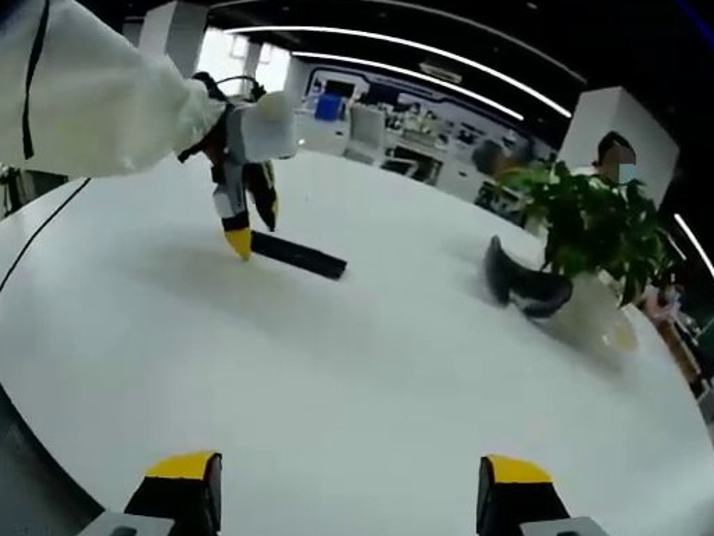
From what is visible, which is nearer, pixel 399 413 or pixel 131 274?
pixel 399 413

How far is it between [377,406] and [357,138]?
2178 millimetres

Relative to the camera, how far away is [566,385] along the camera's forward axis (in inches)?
12.33

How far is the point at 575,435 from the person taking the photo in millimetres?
239

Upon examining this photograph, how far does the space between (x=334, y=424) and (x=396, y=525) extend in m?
0.09

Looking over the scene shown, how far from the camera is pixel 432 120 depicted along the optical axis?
4.81 metres

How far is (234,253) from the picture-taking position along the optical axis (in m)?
0.36

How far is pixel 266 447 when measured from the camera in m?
0.17

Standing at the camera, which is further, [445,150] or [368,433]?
[445,150]

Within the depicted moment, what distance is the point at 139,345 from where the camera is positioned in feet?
0.67

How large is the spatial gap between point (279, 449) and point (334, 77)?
6024mm

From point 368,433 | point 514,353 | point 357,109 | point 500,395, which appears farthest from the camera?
point 357,109

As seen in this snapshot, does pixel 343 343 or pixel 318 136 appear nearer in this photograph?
pixel 343 343

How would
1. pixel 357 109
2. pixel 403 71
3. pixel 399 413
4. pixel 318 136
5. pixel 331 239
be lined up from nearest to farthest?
1. pixel 399 413
2. pixel 331 239
3. pixel 357 109
4. pixel 318 136
5. pixel 403 71

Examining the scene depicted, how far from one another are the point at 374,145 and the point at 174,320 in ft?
6.62

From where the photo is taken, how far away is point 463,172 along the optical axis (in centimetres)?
249.9

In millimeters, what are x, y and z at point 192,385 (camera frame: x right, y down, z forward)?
(-132, 89, 193)

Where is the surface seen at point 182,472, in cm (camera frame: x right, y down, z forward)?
(-6.0, 6.7, 6.7)

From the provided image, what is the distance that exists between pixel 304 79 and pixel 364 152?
4130 mm

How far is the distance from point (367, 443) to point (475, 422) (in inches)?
4.49

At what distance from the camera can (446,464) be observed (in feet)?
0.62

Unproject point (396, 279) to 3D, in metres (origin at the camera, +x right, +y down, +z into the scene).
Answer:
(0.056, 0.016, 0.409)

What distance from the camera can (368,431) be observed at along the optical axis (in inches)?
8.02
